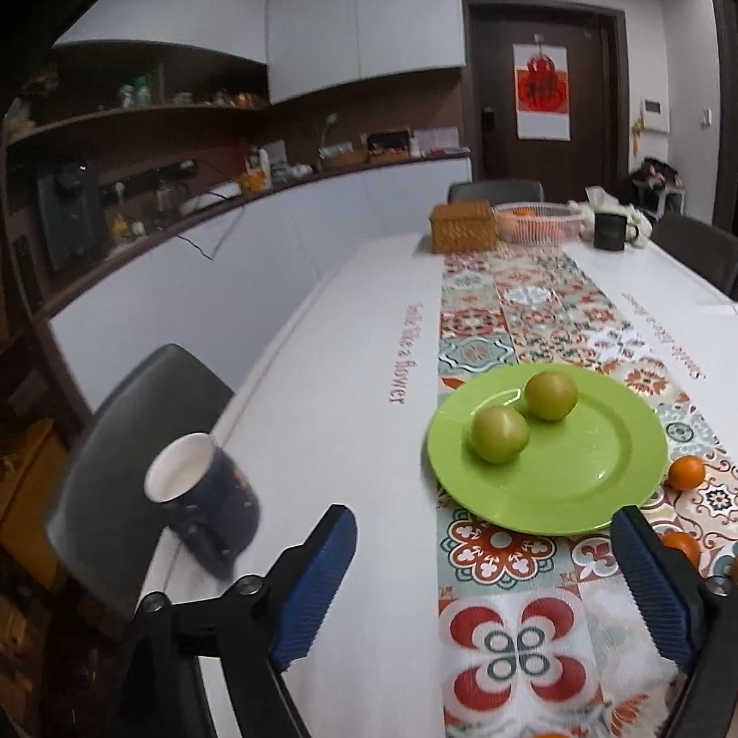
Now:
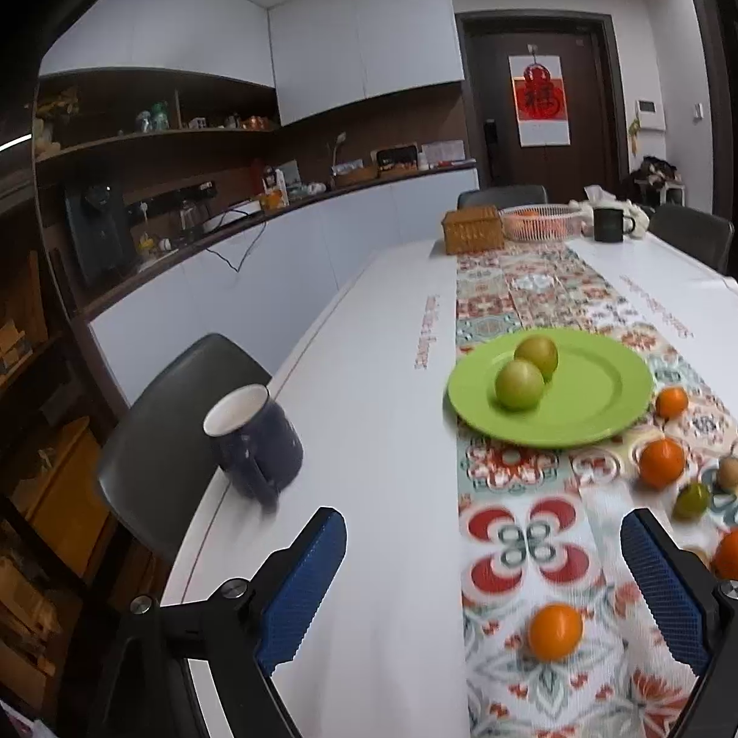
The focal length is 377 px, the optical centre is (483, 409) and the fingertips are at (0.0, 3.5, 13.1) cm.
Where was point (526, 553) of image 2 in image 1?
[516, 665]
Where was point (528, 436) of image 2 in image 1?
[521, 516]
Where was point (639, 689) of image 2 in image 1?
out of view
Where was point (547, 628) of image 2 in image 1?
out of view
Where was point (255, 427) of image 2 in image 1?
[202, 492]
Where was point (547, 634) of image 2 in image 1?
out of view
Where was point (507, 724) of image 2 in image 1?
out of view
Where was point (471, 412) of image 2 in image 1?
[454, 476]
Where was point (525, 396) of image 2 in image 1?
[518, 456]
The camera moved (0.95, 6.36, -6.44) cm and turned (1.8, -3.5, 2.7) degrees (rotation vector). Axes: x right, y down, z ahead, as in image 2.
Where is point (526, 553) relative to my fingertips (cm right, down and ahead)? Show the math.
Same point in image 1: (516, 665)
Lens distortion: too large to triangulate
Depth by eye: about 25.6 cm
Right of the camera: about 3.1 cm
Down from the camera: about 10.4 cm
Offset = (right, down, depth) - fingertips = (3.1, 10.4, 25.6) - (0.0, 3.5, 13.1) = (3.1, 6.9, 12.5) cm
Would the fingertips close on that exact spot? no
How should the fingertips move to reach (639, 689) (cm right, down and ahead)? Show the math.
Same point in image 1: out of view, so can't triangulate
Depth by eye: about 16.3 cm
Right of the camera: about 9.3 cm
Down from the camera: about 16.6 cm
Offset = (right, down, depth) - fingertips = (9.3, 16.6, 16.3) - (0.0, 3.5, 13.1) = (9.3, 13.1, 3.2) cm
Would the fingertips close on that exact spot? no
